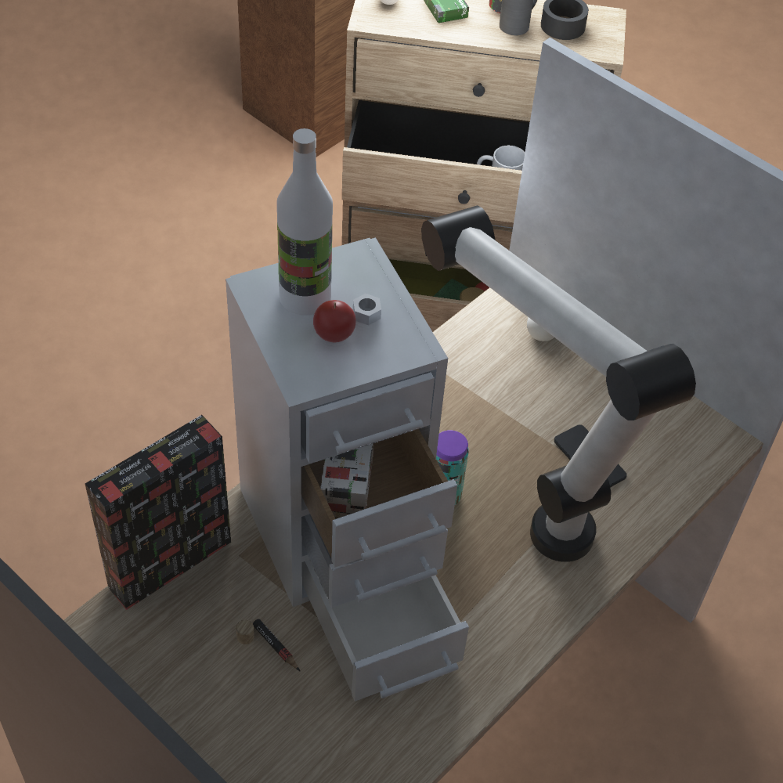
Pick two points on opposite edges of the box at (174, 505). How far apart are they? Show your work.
Real size ≈ 23.0 cm
Edge pixels: (99, 550), (225, 476)
Size in the image = √((225 - 99)² + (550 - 476)²) = 146 px
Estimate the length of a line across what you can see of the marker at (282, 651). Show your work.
Real size ≈ 11.3 cm
Edge pixels: (255, 621), (299, 670)
Size in the image = √((299 - 255)² + (670 - 621)²) = 66 px
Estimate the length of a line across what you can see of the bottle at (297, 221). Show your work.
Real size ≈ 7.4 cm
Edge pixels: (277, 221), (332, 221)
Size in the image = 332 - 277 = 55 px
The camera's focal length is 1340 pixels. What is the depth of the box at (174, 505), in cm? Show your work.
Depth = focal length × real size / size in the image = 1340 × 23.0 / 146 = 211.1 cm
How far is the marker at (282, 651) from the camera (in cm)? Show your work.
Depth = focal length × real size / size in the image = 1340 × 11.3 / 66 = 229.4 cm
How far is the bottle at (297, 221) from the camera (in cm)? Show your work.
Depth = focal length × real size / size in the image = 1340 × 7.4 / 55 = 180.3 cm
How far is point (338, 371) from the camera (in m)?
1.877
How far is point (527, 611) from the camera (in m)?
2.266
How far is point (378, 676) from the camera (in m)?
2.092
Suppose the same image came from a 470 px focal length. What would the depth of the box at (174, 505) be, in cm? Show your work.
Depth = focal length × real size / size in the image = 470 × 23.0 / 146 = 74.0 cm
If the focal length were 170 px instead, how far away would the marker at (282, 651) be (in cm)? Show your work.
Depth = focal length × real size / size in the image = 170 × 11.3 / 66 = 29.1 cm
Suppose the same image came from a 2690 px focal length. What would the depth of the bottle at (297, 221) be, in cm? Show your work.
Depth = focal length × real size / size in the image = 2690 × 7.4 / 55 = 361.9 cm
